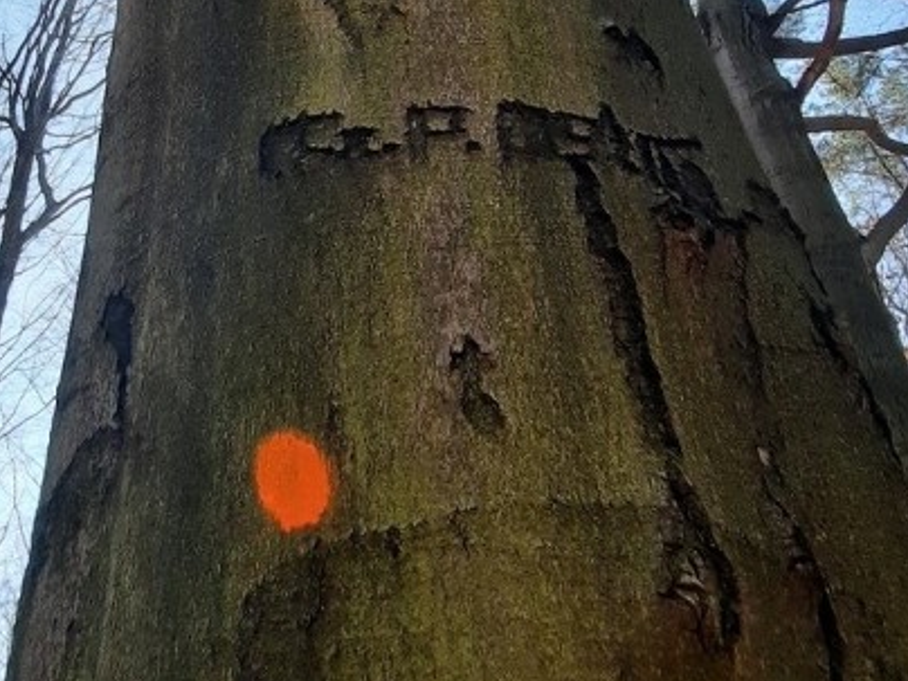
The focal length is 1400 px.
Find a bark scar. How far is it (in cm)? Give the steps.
Pixel: (659, 425)
Opposite edges: (578, 160), (727, 646)
Apparent span = √((727 - 578)² + (646 - 160)²) = 508 px
Actual span ≈ 45.0 cm
Distance = focal length · actual span / apparent span = 1400 · 45.0 / 508 = 124.0 cm
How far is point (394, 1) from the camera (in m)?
1.500
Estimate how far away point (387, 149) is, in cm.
139.3
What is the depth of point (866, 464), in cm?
132.2
